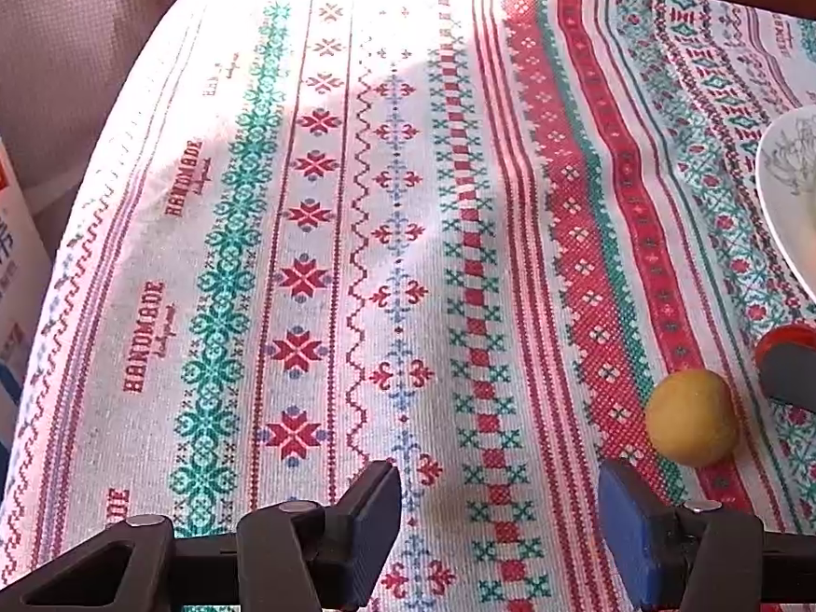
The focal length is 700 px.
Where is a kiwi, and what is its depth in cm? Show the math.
Location: (691, 418)
Edges: (685, 369), (700, 469)
Span in pixels = sqrt((700 - 685)^2 + (469 - 369)^2) = 101 px
True span: about 3.0 cm
Distance from the camera = focal length * true span / span in pixels = 700 * 3.0 / 101 = 20.8 cm
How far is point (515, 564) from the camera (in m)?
0.17
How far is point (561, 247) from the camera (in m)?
0.25
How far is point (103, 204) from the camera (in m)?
0.23
